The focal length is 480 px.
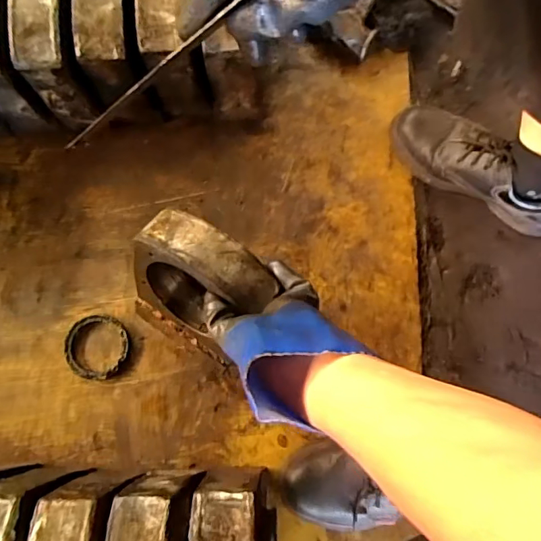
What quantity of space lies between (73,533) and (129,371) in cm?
23.5

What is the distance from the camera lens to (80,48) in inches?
22.54

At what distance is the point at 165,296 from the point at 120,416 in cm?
19.5

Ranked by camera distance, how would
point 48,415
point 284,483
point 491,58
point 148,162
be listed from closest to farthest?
point 491,58 → point 284,483 → point 48,415 → point 148,162

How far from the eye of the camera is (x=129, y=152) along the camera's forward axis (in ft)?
2.40

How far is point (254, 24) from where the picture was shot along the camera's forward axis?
0.31 m

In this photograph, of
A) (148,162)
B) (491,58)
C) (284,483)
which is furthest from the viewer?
(148,162)

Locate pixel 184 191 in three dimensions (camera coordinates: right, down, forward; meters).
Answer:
(-0.130, -0.119, 0.720)

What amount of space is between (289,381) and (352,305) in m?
0.31

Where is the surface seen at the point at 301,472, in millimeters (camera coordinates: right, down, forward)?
(39, 254, 601)

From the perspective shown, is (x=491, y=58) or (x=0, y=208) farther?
(x=0, y=208)

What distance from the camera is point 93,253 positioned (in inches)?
27.60

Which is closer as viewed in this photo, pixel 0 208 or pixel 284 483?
pixel 284 483

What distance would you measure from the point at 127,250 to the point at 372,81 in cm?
46.5

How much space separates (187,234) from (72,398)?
321mm

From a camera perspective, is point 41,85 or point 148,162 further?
point 148,162

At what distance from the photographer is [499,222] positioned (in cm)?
71.2

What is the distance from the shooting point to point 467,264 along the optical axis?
0.69m

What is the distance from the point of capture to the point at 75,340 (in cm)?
66.6

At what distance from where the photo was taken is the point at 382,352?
2.231 feet

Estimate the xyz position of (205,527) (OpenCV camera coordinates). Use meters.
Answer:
(-0.062, 0.246, 0.456)

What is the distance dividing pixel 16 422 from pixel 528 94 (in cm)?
76.3

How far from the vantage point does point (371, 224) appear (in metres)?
0.70
